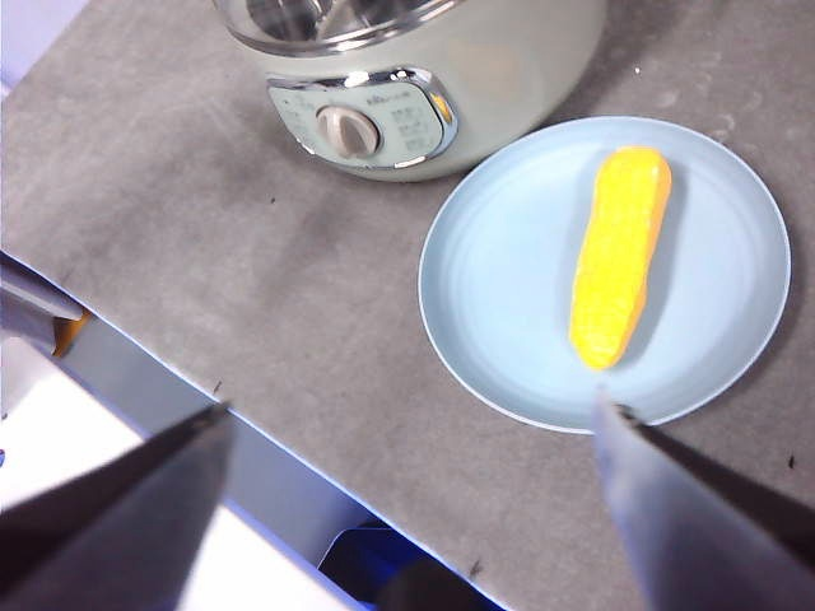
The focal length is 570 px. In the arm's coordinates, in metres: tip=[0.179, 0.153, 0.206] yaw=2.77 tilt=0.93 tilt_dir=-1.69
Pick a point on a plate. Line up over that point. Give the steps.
Plate: at (497, 281)
Going straight down, the gripper lands at: (534, 534)
Offset right in the image: about -0.008 m
Offset up in the image: about 0.148 m
Image right, in the arm's axes = (cos(yaw), sin(yaw)) = (cos(2.77), sin(2.77)) = (-0.932, 0.363)
Image up, in the arm's axes = (-sin(yaw), cos(yaw)) = (-0.363, -0.932)
Move = offset right * image right + offset up * image up = -0.008 * (-0.932, 0.363) + 0.148 * (-0.363, -0.932) = (-0.046, -0.141) m
Target = tip + move = (0.179, 0.153) + (-0.046, -0.141) = (0.133, 0.012) m
Distance to move = sqrt((-0.046)^2 + (-0.141)^2) = 0.148 m
Already lined up (within 0.02 m)? 0.148 >= 0.02, so no
